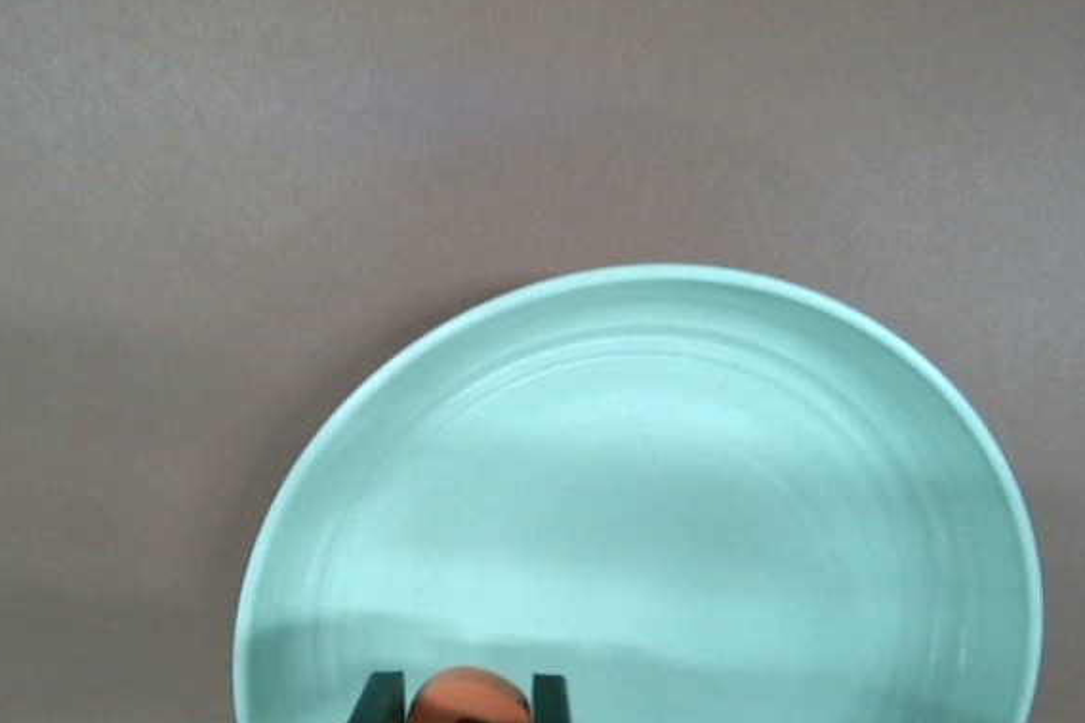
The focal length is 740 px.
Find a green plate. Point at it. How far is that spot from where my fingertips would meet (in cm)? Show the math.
Where the fingertips would meet: at (471, 722), depth ≈ 16.4 cm
Green plate: at (687, 489), depth ≈ 19.0 cm
Ahead = object depth - fingertip depth = 19.0 - 16.4 = 2.6 cm
Right of the fingertips ≈ 5.4 cm
Down from the fingertips ≈ -5.0 cm
Total distance = sqrt(ahead^2 + right^2 + down^2) = sqrt(2.6^2 + 5.4^2 + (-5.0)^2) = 7.8 cm
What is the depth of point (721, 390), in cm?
18.3
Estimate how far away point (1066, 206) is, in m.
0.188
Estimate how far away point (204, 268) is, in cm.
17.7
